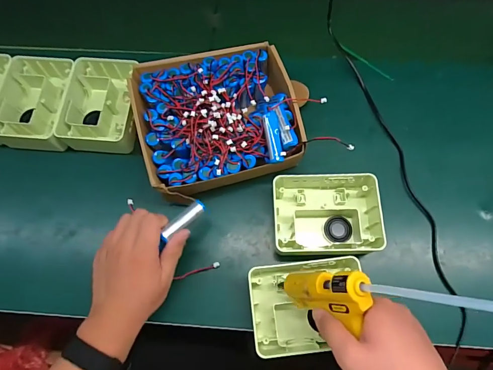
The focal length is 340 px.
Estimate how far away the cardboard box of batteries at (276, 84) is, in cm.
49.9
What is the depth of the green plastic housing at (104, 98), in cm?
54.1
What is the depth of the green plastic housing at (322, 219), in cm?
47.4
